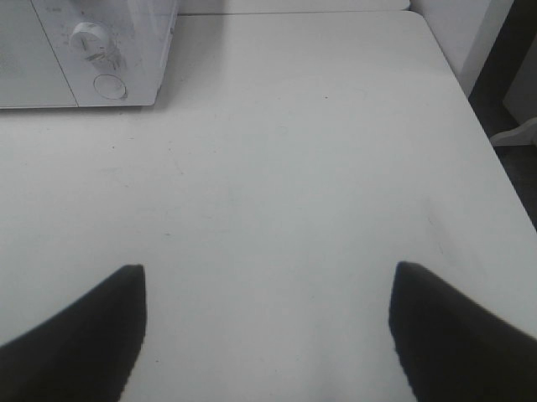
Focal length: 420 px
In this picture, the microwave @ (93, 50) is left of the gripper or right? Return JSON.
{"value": "left"}

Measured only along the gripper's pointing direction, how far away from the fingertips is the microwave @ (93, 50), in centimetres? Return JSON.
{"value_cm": 36.0}

